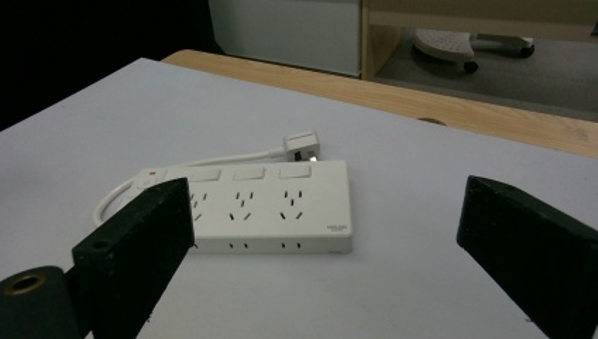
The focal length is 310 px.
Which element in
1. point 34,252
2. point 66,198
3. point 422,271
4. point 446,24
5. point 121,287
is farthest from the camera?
point 446,24

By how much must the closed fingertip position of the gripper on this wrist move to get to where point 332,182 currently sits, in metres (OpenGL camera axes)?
(0.021, -0.006, -0.161)

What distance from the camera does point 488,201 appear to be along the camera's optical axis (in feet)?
0.278

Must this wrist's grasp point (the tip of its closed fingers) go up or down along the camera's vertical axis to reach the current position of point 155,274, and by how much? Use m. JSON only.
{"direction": "down", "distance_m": 0.019}

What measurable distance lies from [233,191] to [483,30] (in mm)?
1384

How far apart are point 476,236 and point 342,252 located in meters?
0.166

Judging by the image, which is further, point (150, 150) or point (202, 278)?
point (150, 150)

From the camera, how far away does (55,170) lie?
0.377 meters

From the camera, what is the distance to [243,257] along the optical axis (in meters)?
0.257

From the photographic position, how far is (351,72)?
1558 millimetres

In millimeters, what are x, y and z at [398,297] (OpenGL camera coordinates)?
(72, -92, -219)

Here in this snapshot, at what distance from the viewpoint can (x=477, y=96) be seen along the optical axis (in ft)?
4.684

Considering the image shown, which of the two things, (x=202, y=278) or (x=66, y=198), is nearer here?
(x=202, y=278)

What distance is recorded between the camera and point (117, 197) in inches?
12.89

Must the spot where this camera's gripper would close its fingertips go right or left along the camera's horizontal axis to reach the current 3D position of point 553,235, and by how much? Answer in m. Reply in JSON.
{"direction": "right", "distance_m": 0.048}

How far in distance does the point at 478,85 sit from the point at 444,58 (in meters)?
0.244

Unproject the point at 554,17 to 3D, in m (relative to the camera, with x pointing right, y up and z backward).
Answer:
(0.928, 0.548, -1.103)

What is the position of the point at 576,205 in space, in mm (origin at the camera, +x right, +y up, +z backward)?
(233, -31, -256)

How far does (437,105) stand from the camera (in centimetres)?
41.6

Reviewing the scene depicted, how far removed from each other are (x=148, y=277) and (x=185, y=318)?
0.600 ft

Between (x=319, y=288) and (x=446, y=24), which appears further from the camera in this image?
(x=446, y=24)

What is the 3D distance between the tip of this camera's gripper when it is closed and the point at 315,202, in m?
0.148

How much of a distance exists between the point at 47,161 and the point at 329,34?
1342 millimetres

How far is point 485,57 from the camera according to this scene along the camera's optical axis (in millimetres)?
1694

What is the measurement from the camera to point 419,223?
26.1 cm

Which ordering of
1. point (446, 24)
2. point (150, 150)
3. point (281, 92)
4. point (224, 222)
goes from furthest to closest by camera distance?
point (446, 24) > point (281, 92) > point (150, 150) > point (224, 222)

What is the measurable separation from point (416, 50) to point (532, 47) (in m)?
0.587
